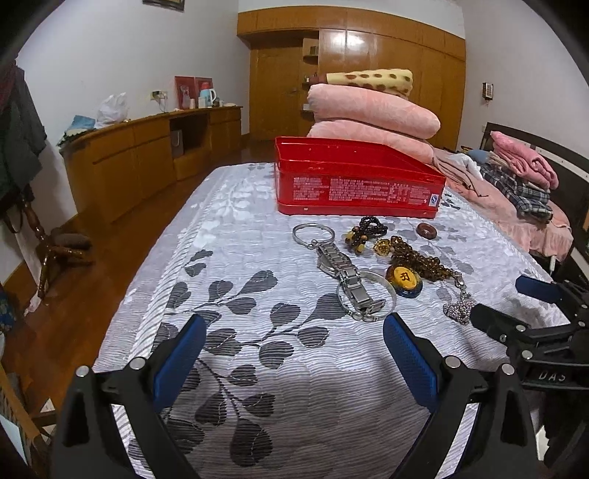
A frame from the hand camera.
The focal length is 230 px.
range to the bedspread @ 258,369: 12 centimeters
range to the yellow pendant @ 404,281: 18 centimeters
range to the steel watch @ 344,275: 18 centimeters
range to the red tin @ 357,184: 26 centimeters
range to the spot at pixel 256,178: 39 centimeters
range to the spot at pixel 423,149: 89 centimeters
